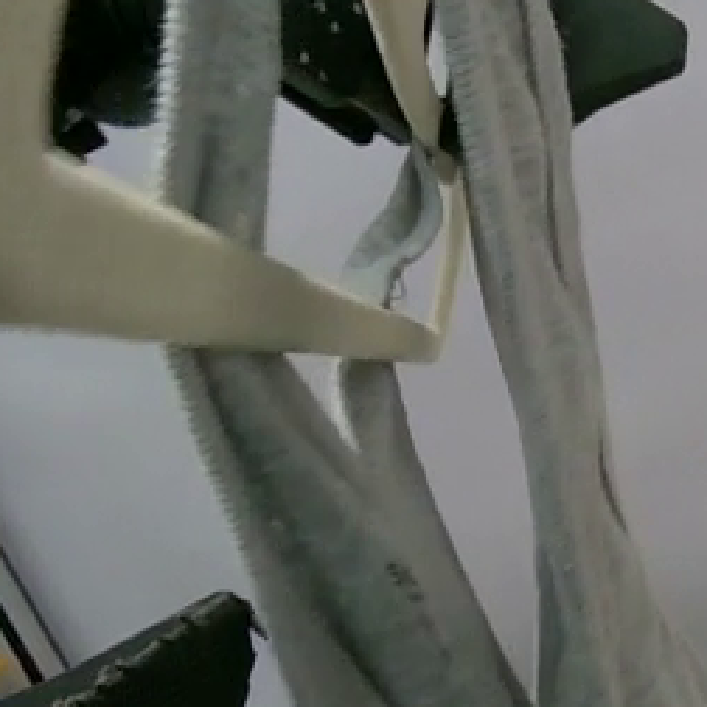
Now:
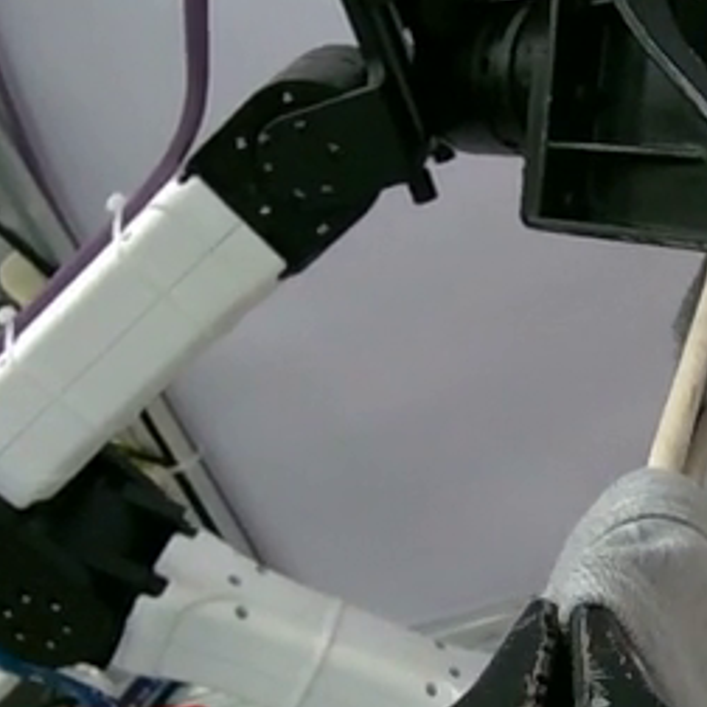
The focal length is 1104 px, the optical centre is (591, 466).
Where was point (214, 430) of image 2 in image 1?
[9, 500]
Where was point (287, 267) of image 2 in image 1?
moved
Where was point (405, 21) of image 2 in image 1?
moved
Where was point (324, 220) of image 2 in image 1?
moved
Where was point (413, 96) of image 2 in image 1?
moved
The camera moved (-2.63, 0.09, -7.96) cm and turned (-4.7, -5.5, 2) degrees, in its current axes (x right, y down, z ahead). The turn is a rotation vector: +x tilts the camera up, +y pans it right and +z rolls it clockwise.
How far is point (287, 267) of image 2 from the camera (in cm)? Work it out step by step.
Same point in image 1: it moved, so can't triangulate
Estimated depth ≈ 42.9 cm
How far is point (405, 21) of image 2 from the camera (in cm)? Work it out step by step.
Same point in image 1: it moved, so can't triangulate
Estimated depth ≈ 38.1 cm
